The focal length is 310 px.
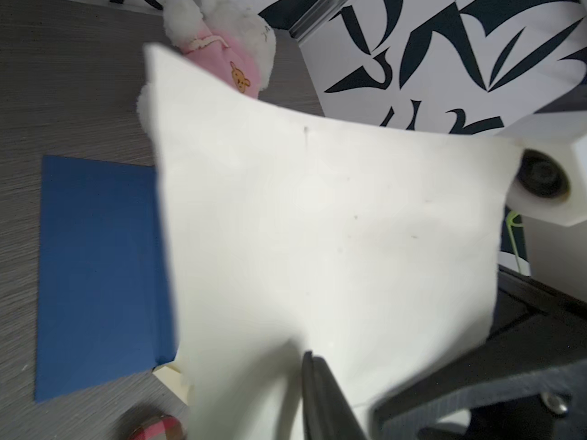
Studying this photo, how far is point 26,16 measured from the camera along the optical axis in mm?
309

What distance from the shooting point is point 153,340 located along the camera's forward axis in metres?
0.335

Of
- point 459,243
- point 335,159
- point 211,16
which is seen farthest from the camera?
point 211,16

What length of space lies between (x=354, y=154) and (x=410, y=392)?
0.080m

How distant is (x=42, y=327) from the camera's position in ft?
0.879

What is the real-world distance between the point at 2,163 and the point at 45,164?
0.113 ft

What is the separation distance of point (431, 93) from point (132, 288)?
61.8 centimetres

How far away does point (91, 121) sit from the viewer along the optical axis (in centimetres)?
33.6

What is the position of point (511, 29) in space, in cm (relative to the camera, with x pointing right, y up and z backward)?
(35.9, 29.8, -52.1)

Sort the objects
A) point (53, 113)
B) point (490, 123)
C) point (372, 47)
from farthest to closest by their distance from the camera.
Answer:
point (372, 47) → point (490, 123) → point (53, 113)

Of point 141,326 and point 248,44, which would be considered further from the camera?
point 248,44

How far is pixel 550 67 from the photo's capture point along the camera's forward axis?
511mm

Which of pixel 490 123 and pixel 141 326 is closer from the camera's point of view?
pixel 141 326

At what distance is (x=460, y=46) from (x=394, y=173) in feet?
2.000

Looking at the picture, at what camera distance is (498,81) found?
21.79 inches

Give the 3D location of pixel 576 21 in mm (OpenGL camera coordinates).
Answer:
(421, 280, -478)

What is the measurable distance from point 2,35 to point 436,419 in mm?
469

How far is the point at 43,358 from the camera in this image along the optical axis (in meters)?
0.265

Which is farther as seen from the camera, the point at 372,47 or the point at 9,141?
the point at 372,47

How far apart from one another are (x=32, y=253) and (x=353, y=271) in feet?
1.051

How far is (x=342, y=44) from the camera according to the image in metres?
0.690

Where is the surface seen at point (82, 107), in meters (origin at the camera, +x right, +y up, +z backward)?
(-0.248, 0.124, -0.331)

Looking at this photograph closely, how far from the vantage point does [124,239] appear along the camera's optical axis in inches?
13.11
